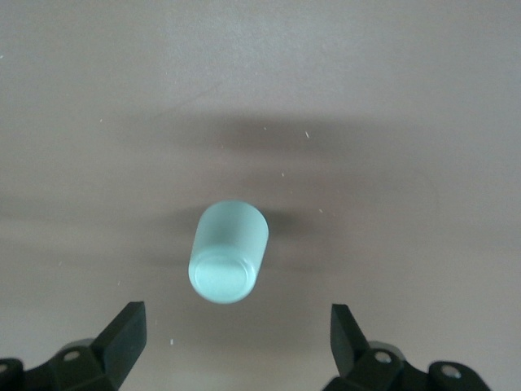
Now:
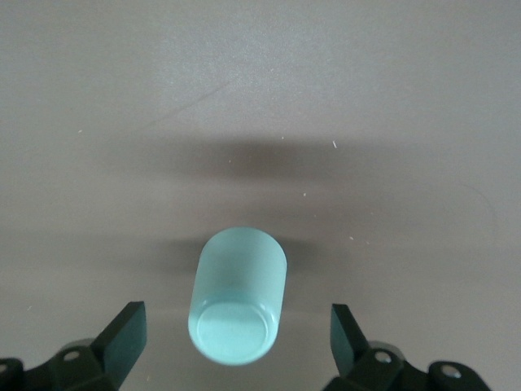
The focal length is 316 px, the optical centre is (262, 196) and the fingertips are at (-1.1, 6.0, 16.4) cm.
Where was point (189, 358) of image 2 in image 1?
[189, 305]
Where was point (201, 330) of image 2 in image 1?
[198, 276]
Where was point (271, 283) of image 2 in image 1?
[253, 244]
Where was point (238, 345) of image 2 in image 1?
[226, 288]
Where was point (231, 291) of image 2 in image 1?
[221, 248]
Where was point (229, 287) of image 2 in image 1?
[219, 245]
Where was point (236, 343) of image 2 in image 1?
[224, 286]
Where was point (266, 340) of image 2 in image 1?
[247, 284]
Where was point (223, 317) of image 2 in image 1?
[215, 267]
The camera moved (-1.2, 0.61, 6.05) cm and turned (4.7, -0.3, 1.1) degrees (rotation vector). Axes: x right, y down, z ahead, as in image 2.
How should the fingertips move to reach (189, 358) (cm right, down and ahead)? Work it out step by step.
Same point in image 1: (189, 305)
Lens distortion: small
Without the rotation = (189, 305) rotated by (-4.7, 0.3, -1.1) degrees = (191, 336)
Parallax in y = 336 - 358 = -22 px
Pixels from centre = 336 - 196 = 140 px
Depth = (focal length * move down - pixels from centre * move ahead) / parallax = (316 * 0.61 - 140 * 6.05) / (-22) = (192.76 - 847) / (-22) = -654.24 / (-22) = 29.7 cm
Right of the camera ≈ -7.0 cm
Down from the camera ≈ 15.3 cm
Offset = (right, down, depth) - fingertips = (-7.0, 15.3, 29.7) - (-1.1, 6.0, 16.4) = (-5.9, 9.3, 13.3) cm
Would closing now pinch that exact spot? no
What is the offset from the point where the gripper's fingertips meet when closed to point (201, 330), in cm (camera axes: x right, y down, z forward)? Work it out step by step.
Same point in image 1: (198, 276)
Lens distortion: small
Without the rotation = (198, 276) rotated by (-4.7, 0.3, -1.1) degrees = (200, 305)
Parallax in y = 305 - 330 = -25 px
Pixels from centre = 305 - 196 = 109 px
Depth = (focal length * move down - pixels from centre * move ahead) / parallax = (316 * 0.61 - 109 * 6.05) / (-25) = (192.76 - 659.45) / (-25) = -466.69 / (-25) = 18.7 cm
Right of the camera = (x - centre x) * depth / focal length = (201 - 262) * 18.7 / 316 = -3.6 cm
Down from the camera = (y - centre y) * depth / focal length = (330 - 196) * 18.7 / 316 = 7.9 cm
Offset = (right, down, depth) - fingertips = (-3.6, 7.9, 18.7) - (-1.1, 6.0, 16.4) = (-2.5, 1.9, 2.3) cm
Would closing now pinch that exact spot? no
